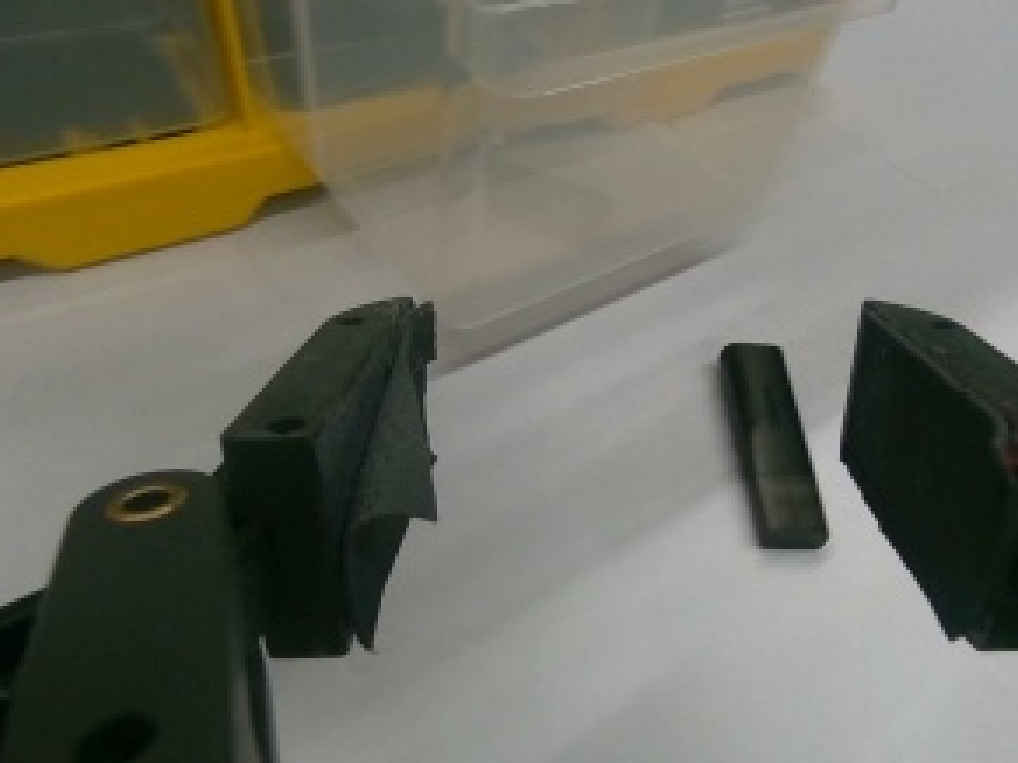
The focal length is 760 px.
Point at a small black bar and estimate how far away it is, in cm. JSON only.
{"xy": [771, 442], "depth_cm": 19.3}
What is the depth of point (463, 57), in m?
0.124
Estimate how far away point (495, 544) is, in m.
0.171
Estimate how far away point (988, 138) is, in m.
0.347
